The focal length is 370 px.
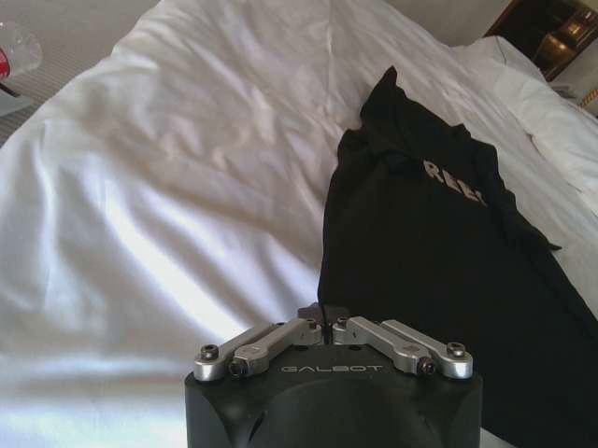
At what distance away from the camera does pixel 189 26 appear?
0.542 metres

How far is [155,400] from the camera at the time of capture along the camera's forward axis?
0.742 feet

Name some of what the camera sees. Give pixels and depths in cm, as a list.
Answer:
- black fabric [439, 253]: 45.9 cm

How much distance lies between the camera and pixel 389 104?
0.658 metres

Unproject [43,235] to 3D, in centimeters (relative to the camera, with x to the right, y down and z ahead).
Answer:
(-17.8, 0.4, 25.3)

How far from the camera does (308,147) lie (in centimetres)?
47.3

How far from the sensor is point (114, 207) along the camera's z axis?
0.289 metres

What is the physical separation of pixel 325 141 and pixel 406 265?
0.201 metres

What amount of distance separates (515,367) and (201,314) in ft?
1.101

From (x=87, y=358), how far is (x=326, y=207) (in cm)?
26.7

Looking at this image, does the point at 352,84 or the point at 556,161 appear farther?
the point at 556,161

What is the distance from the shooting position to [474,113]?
38.03 inches

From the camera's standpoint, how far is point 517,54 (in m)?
1.522

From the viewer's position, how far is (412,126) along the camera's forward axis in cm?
66.9

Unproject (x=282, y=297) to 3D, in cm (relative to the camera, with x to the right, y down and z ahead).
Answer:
(-1.6, 5.8, 31.6)

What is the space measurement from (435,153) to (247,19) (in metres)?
0.416

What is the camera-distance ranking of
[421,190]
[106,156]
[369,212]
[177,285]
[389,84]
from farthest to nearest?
[389,84]
[421,190]
[369,212]
[106,156]
[177,285]

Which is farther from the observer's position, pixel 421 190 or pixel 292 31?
pixel 292 31
